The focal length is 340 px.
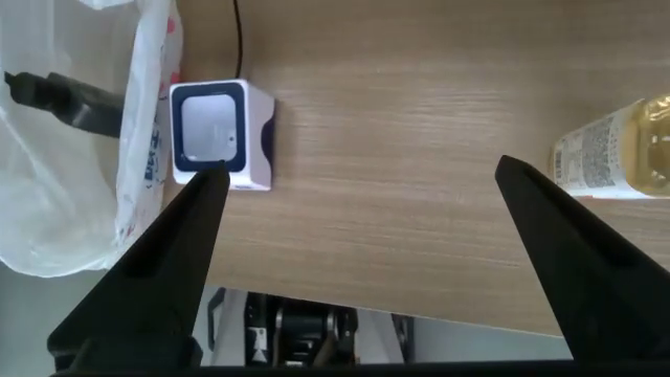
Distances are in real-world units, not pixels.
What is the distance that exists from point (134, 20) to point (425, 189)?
392mm

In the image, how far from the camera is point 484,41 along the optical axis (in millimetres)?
356

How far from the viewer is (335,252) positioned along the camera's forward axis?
36.9 centimetres

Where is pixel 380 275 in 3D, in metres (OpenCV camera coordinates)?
(0.049, 0.093, 0.355)

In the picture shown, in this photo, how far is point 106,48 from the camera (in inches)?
16.26

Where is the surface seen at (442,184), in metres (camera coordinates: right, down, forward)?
(0.112, -0.002, 0.349)

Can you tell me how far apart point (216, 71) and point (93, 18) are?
0.462 ft

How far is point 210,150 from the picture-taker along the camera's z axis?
352 millimetres

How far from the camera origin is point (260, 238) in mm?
393

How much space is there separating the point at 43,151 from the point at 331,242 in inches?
12.52

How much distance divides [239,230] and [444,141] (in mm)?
251

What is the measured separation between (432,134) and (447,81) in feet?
0.196

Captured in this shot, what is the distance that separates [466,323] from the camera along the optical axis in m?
0.330

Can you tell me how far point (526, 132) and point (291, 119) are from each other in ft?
0.819

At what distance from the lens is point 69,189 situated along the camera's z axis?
1.226 ft

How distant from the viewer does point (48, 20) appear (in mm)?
356

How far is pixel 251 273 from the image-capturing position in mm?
391

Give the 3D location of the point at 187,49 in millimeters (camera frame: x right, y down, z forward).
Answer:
(-191, -181, 447)
